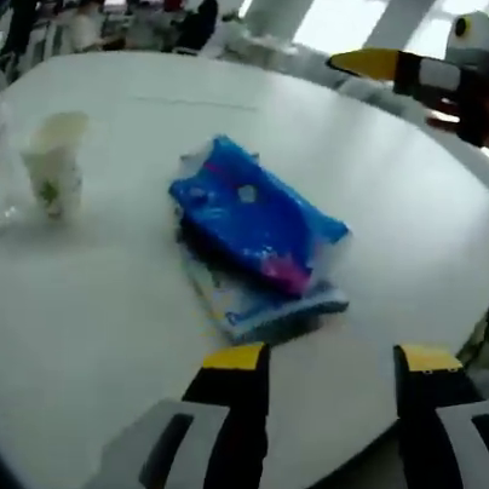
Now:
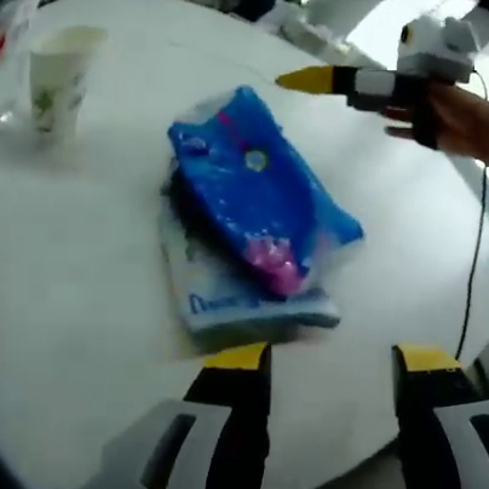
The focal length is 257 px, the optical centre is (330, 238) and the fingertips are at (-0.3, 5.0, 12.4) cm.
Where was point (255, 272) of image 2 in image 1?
[272, 282]
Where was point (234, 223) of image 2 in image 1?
[244, 248]
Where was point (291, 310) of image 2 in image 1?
[307, 304]
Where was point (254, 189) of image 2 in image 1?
[252, 217]
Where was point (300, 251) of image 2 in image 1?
[302, 256]
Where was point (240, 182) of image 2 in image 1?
[239, 214]
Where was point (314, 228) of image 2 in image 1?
[308, 236]
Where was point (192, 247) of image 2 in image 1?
[216, 277]
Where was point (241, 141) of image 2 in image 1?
[230, 181]
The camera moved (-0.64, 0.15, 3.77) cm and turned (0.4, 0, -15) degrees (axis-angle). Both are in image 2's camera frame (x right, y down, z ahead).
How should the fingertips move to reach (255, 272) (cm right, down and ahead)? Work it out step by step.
In image 1: (272, 282)
Lens distortion: small
Corrected for the turn = (272, 282) rotated by (-0.4, 0, 15) degrees = (262, 267)
Disparity in x = 262 - 255 = 7 px, too small to triangulate
Depth by eye ≈ 13.5 cm
Right of the camera = (x - centre x) · depth / focal length = (255 - 330) · 13.5 / 257 = -3.9 cm
Down from the camera = (y - centre y) · depth / focal length = (272 - 238) · 13.5 / 257 = 1.8 cm
From the fingertips = (right, down, depth) - fingertips = (-3.9, 1.8, 13.5) - (-0.3, 5.0, 12.4) = (-3.6, -3.2, 1.1) cm
Is that point where the fingertips would close? no
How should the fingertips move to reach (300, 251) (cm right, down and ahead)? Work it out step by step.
In image 1: (302, 256)
Lens distortion: small
Corrected for the turn = (302, 256) rotated by (-0.4, 0, 15) degrees = (298, 250)
Disparity in x = 298 - 300 = -2 px, too small to triangulate
Depth by eye ≈ 14.8 cm
Right of the camera = (x - centre x) · depth / focal length = (300 - 330) · 14.8 / 257 = -1.7 cm
Down from the camera = (y - centre y) · depth / focal length = (251 - 238) · 14.8 / 257 = 0.7 cm
From the fingertips = (right, down, depth) - fingertips = (-1.7, 0.7, 14.8) - (-0.3, 5.0, 12.4) = (-1.4, -4.3, 2.4) cm
Is that point where the fingertips would close? no
